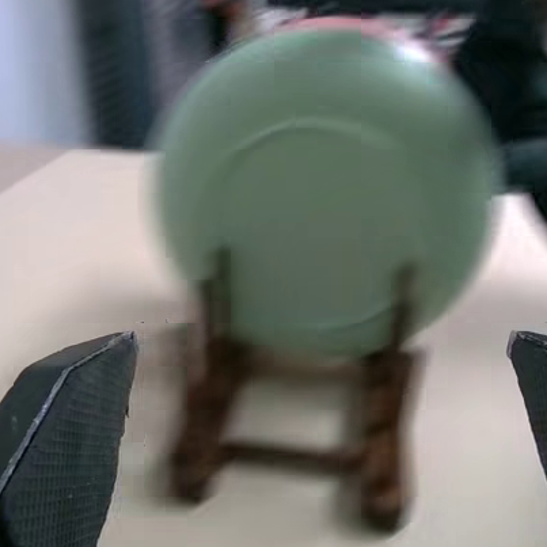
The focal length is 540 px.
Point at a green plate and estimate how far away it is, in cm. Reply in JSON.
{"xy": [330, 155], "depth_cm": 25.6}
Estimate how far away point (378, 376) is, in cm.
31.1
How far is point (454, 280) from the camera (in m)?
0.285
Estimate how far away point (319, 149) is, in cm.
25.5
